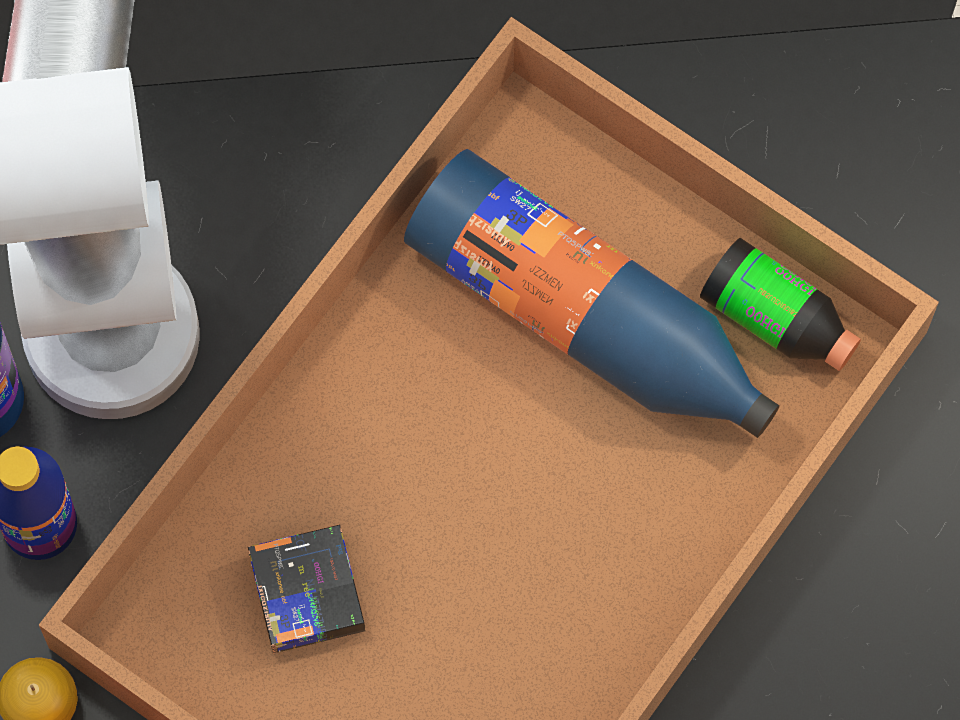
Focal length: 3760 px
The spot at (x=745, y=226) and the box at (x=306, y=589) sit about 45 cm from each other.
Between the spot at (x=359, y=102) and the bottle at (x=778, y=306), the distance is 38 cm.
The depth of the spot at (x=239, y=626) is 285 cm.
